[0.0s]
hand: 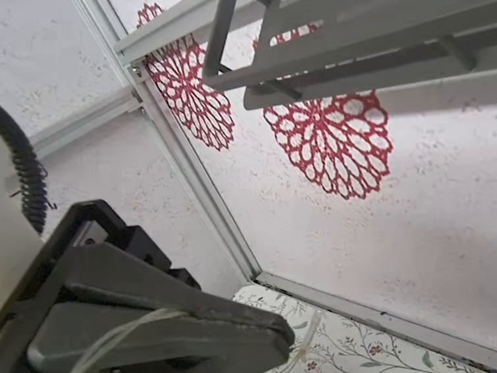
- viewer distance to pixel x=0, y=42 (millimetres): 745
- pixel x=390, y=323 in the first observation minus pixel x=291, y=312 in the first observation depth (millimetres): -136
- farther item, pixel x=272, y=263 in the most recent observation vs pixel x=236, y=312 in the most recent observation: pixel x=272, y=263 in the most recent observation
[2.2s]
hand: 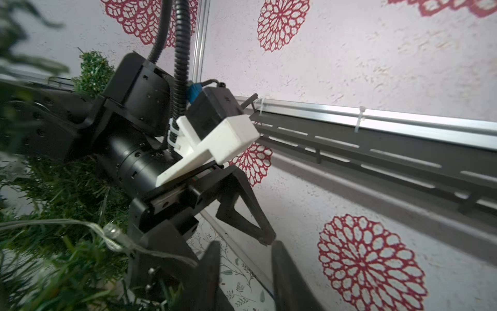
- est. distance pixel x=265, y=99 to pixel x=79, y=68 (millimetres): 599
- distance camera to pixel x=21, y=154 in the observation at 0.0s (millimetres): 159
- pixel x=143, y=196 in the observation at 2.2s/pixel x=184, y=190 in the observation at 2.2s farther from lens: pixel x=184, y=190 in the observation at 2.2s
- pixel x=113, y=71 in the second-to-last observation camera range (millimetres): 814
